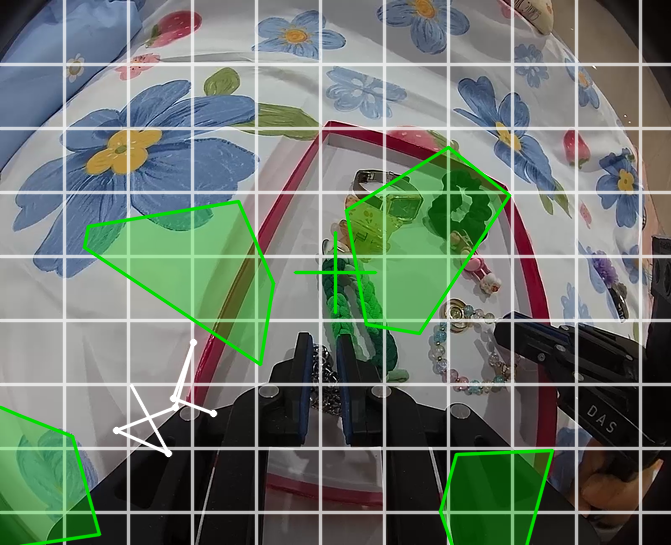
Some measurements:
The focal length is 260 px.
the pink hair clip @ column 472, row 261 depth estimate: 0.176 metres
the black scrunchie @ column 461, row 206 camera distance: 0.219 metres
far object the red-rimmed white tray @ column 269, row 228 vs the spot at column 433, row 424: the red-rimmed white tray @ column 269, row 228
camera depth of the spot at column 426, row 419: 0.068 metres
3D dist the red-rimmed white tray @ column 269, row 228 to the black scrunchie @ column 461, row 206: 0.184 metres
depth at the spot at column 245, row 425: 0.062 metres
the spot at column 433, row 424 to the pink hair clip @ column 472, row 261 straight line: 0.147 metres
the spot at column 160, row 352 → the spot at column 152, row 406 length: 0.030 metres
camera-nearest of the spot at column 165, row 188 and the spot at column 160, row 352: the spot at column 160, row 352
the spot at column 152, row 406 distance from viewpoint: 0.098 metres
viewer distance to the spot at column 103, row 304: 0.111 metres
